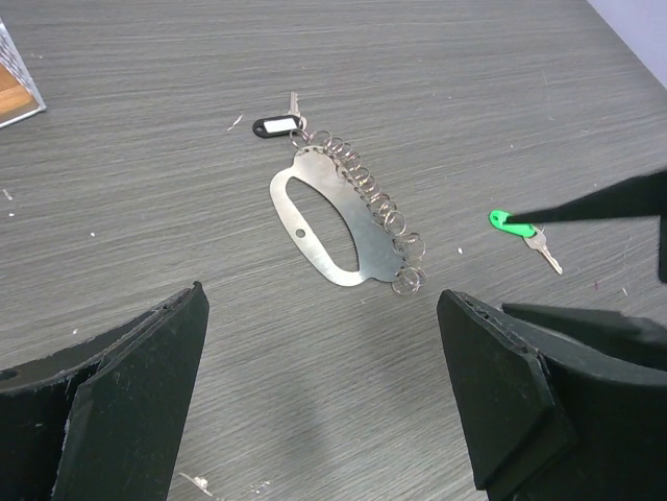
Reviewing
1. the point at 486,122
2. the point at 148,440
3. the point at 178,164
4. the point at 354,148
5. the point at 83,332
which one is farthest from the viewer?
the point at 486,122

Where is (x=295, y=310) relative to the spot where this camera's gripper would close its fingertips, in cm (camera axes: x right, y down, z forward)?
(-2.6, 2.6, 16.4)

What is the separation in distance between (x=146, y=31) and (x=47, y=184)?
0.194 m

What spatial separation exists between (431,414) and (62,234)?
302 mm

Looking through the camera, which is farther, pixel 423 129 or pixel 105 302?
pixel 423 129

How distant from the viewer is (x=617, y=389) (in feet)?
0.200

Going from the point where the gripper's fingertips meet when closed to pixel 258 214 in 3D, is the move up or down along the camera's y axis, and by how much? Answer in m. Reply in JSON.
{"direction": "up", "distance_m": 0.050}

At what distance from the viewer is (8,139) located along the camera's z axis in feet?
1.032

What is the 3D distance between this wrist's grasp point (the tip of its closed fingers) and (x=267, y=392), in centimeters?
15.9

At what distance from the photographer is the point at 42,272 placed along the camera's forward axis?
27.8 cm

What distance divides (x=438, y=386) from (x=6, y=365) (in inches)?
11.48

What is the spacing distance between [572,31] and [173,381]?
77.5cm

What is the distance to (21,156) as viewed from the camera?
0.311 meters

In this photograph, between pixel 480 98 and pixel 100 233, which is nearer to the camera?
pixel 100 233

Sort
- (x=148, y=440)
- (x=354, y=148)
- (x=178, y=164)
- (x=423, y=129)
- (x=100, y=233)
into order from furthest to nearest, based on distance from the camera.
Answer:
1. (x=423, y=129)
2. (x=354, y=148)
3. (x=178, y=164)
4. (x=100, y=233)
5. (x=148, y=440)

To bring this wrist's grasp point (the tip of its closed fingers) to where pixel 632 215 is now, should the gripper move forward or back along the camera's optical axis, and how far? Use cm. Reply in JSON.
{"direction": "forward", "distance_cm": 3.1}

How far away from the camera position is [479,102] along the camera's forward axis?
0.491m

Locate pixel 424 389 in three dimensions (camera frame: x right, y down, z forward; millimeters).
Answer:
(69, 104, 311)

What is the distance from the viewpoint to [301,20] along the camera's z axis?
472mm

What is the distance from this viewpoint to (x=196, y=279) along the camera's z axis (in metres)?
0.304

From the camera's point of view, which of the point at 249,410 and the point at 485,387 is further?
the point at 249,410

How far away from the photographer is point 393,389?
0.305 m

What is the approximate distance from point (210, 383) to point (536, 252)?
325 millimetres

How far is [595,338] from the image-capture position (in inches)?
7.67

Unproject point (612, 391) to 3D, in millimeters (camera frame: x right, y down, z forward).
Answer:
(43, 21, 62)

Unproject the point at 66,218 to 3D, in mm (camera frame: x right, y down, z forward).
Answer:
(-198, -25, 299)
